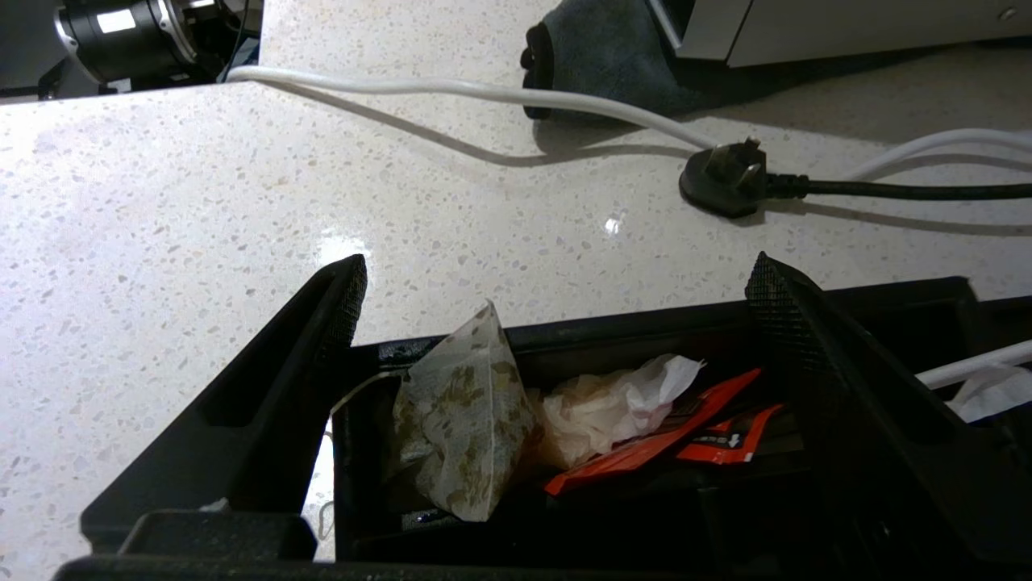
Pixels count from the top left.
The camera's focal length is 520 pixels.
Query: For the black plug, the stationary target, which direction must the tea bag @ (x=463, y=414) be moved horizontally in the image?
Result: right
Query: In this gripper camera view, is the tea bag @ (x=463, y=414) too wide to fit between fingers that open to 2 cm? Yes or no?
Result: yes
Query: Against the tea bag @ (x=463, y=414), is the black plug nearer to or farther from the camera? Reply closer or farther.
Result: farther
